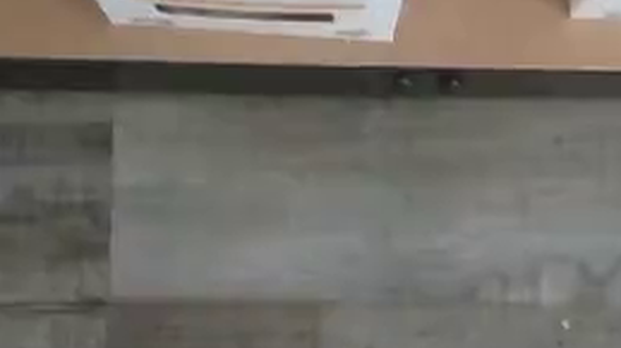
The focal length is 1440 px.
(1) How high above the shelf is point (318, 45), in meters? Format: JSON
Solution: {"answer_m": 0.000}
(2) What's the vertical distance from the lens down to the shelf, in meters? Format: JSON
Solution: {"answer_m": 0.595}
